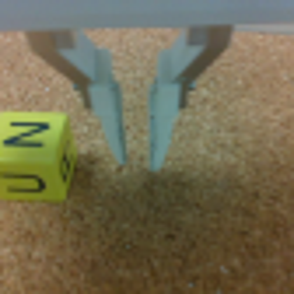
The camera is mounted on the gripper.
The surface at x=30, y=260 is 0.0 inches above the table.
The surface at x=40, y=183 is 0.7 inches above the table.
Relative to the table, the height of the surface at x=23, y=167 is 1.2 inches.
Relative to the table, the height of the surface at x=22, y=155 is 1.4 inches.
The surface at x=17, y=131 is 1.4 inches above the table.
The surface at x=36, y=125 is 1.4 inches above the table.
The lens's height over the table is 6.7 inches.
